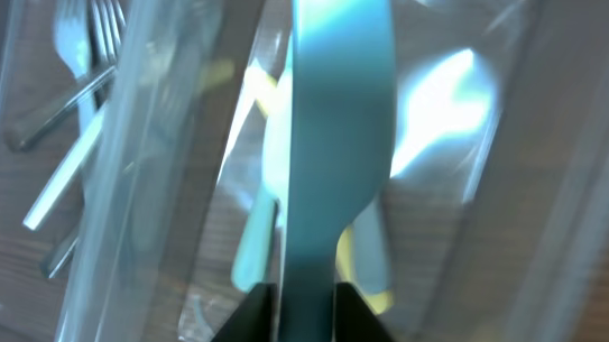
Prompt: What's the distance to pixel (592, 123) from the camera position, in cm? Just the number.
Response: 21.1

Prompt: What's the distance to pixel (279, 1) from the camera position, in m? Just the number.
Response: 0.233

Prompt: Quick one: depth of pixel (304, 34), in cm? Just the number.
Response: 7.0

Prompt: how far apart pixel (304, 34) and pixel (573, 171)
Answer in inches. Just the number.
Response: 8.5

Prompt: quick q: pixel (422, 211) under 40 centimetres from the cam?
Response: Yes

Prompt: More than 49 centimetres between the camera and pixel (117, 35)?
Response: No

